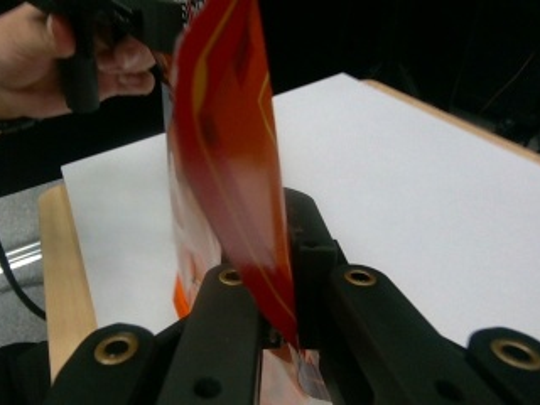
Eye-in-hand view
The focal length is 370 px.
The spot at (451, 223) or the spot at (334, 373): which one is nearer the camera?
The spot at (334, 373).
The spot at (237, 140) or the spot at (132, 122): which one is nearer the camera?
The spot at (237, 140).
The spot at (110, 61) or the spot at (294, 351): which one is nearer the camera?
The spot at (294, 351).
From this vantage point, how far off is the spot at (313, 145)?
50.1 cm.
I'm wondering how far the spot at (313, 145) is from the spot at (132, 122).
96.6 cm.
